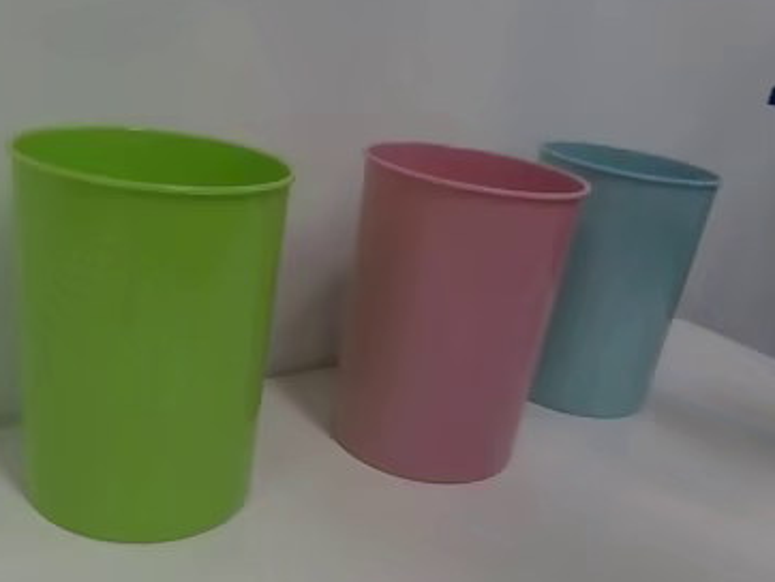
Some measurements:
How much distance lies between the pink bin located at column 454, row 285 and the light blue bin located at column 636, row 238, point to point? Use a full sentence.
The straight-line distance between the pink bin located at column 454, row 285 and the light blue bin located at column 636, row 238 is 8.4 inches.
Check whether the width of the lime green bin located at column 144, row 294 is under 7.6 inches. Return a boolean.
true
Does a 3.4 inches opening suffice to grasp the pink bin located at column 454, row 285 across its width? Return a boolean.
false
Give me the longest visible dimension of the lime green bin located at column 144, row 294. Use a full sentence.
End to end, the lime green bin located at column 144, row 294 spans about 10.0 inches.
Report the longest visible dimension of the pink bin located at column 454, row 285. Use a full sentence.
The estimate for the length of the pink bin located at column 454, row 285 is 9.8 inches.
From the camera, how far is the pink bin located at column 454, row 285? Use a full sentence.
Measured from the camera, the pink bin located at column 454, row 285 is 20.7 inches away.
